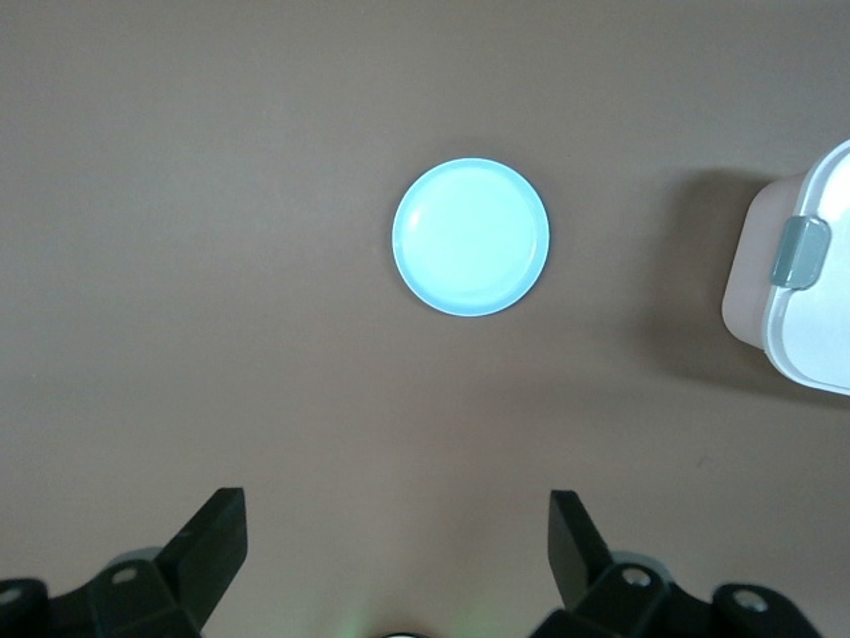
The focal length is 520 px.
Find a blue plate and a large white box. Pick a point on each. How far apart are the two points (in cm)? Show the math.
Blue plate: at (469, 238), depth: about 62.4 cm
Large white box: at (813, 347), depth: about 47.7 cm
Offset in the image plane: about 33.5 cm
Depth offset = 62.4 - 47.7 = 14.7 cm
Straight-line distance = sqrt(offset in the image plane^2 + depth offset^2) = sqrt(33.5^2 + 14.7^2) = 36.6 cm
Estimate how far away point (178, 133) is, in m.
0.626
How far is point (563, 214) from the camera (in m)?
0.621
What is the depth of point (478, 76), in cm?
60.2
